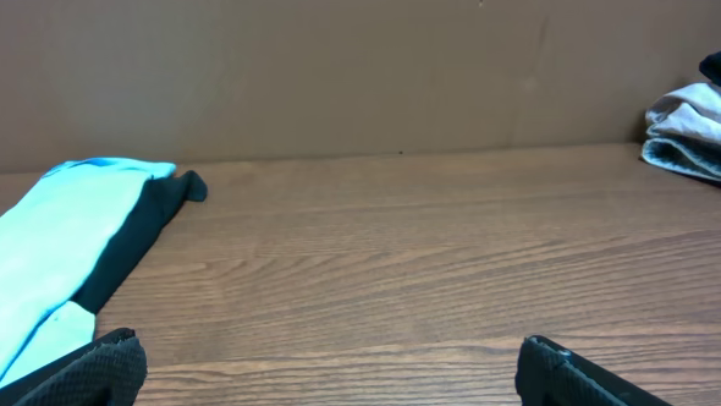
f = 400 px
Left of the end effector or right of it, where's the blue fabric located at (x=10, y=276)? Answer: left
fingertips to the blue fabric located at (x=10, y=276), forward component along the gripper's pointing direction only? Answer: 0.217 m
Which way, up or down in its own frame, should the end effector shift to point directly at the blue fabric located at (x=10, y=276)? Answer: down
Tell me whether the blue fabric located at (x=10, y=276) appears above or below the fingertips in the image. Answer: above
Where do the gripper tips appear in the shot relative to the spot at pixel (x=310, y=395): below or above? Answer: above
